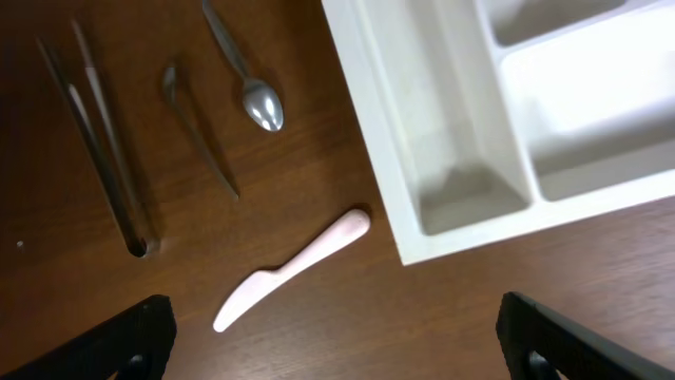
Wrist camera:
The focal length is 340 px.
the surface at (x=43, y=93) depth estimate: 0.33 m.
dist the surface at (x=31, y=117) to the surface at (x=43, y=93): 0.03 m.
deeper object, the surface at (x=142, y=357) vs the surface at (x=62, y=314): The surface at (x=62, y=314).
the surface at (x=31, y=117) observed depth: 0.34 m.
